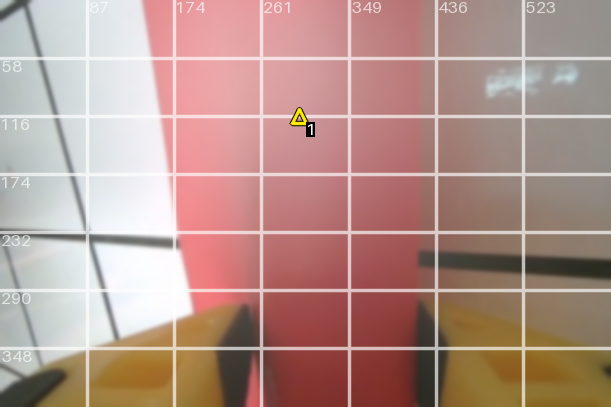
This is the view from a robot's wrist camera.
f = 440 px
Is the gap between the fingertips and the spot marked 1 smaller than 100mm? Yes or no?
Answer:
Yes
